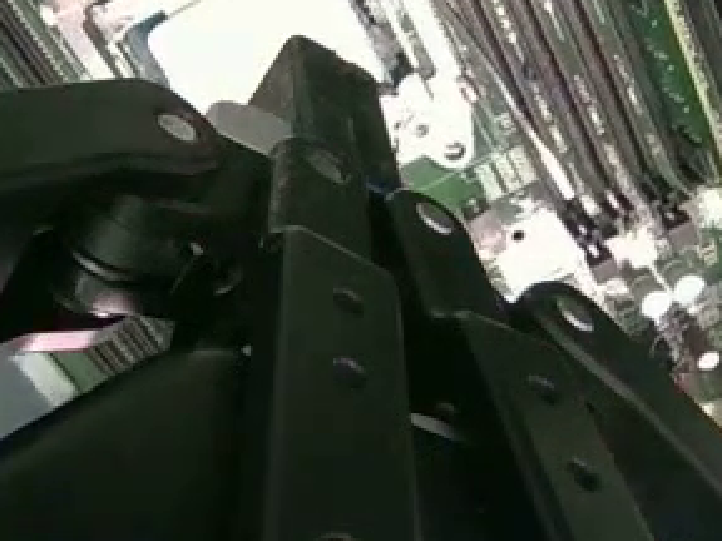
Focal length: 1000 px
- Say the depth of the spot at pixel (x=214, y=159). [inches]
- Approx. 4.4 inches.
- what depth is the spot at pixel (x=254, y=289) at
[inches]
- Approx. 3.8 inches.
- How far into the scene is the spot at pixel (x=412, y=499), counting from the camera (inches)?
- Approx. 3.0 inches.
- Can you tell if the spot at pixel (x=189, y=276) is closer to the camera than the spot at pixel (x=319, y=314)?
- No.
- I want to know how far the spot at pixel (x=444, y=519) is from the camera. [inches]
- Approx. 3.4 inches.
